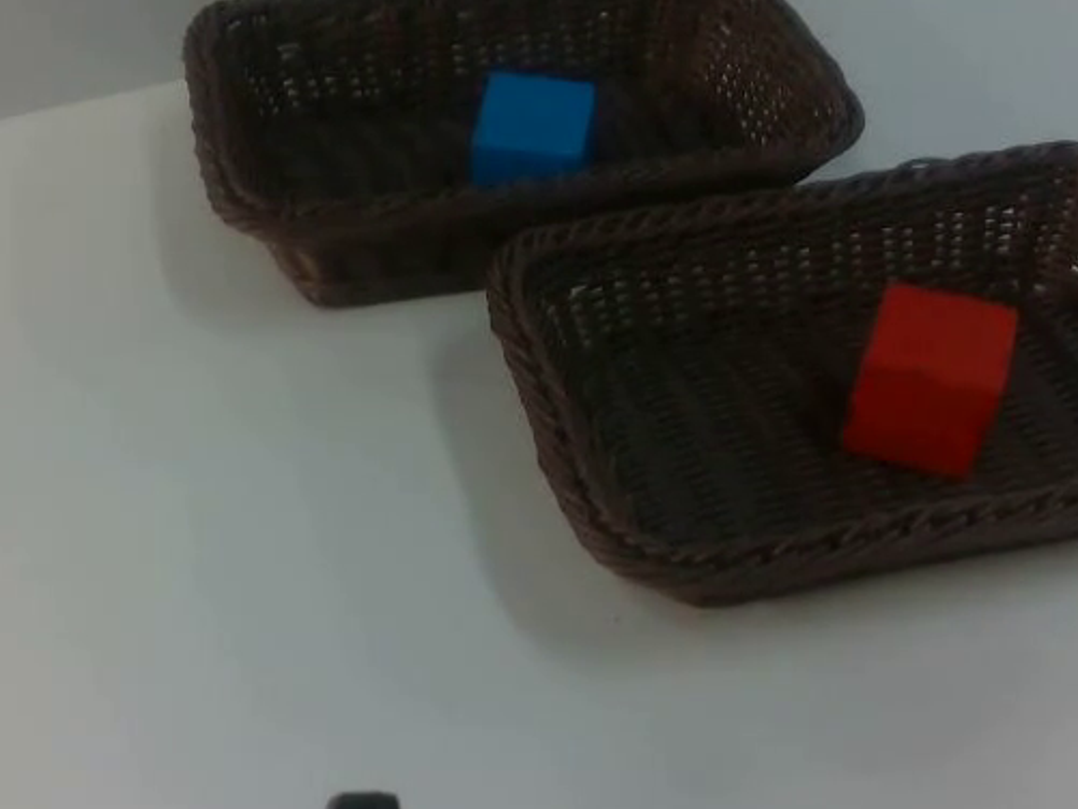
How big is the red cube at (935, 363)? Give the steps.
Physical size: about 6.6 cm
Edges: (910, 465), (953, 296)
Apparent size = sqrt((953 - 910)^2 + (465 - 296)^2) = 174 px
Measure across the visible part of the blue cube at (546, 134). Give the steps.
Physical size: about 4.9 cm
Edges: (479, 126), (588, 140)
Apparent size = sqrt((588 - 479)^2 + (140 - 126)^2) = 110 px
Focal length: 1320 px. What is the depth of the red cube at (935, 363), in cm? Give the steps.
Depth = focal length * physical size / apparent size = 1320 * 6.6 / 174 = 50.1 cm
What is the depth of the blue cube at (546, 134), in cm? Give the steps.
Depth = focal length * physical size / apparent size = 1320 * 4.9 / 110 = 58.8 cm
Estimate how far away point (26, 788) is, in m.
0.449
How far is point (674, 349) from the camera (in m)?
0.567
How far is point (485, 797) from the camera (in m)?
0.443
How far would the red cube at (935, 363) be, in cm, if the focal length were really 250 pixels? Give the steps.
Depth = focal length * physical size / apparent size = 250 * 6.6 / 174 = 9.5 cm
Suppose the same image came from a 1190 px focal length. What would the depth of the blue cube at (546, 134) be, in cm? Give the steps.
Depth = focal length * physical size / apparent size = 1190 * 4.9 / 110 = 53.0 cm
